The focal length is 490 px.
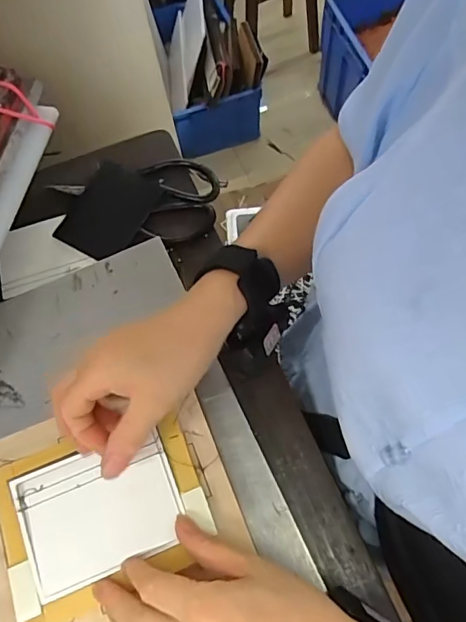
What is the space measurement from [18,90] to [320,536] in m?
0.446

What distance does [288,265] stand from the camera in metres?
0.378

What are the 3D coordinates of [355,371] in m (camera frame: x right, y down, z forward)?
(0.073, 0.036, 0.291)

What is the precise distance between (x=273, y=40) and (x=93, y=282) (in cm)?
209.1

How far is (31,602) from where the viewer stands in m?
0.321

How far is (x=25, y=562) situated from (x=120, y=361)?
0.157 metres

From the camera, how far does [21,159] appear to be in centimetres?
42.5

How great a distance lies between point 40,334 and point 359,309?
0.280m

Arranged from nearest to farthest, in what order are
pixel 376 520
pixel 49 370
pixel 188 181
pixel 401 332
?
pixel 401 332
pixel 376 520
pixel 49 370
pixel 188 181

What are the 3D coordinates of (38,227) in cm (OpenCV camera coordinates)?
(-19.7, -8.4, 49.2)

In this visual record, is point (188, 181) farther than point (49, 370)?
Yes

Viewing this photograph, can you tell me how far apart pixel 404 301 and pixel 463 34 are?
0.133m

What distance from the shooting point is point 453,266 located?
0.771 ft

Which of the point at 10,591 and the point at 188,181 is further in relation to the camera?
the point at 188,181

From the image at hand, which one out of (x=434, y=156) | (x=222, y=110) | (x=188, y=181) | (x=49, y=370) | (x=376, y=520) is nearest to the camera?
(x=434, y=156)

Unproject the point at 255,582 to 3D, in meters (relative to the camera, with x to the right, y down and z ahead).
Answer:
(0.013, 0.158, 0.283)

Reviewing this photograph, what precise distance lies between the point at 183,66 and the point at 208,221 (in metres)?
1.857

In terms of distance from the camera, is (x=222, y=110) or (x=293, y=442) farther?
(x=222, y=110)

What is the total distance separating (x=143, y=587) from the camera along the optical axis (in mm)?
286

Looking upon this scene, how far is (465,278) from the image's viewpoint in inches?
9.11

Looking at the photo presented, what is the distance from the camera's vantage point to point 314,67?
6.638ft

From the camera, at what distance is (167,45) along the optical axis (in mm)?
1930

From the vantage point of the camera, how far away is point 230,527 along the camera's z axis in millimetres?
339
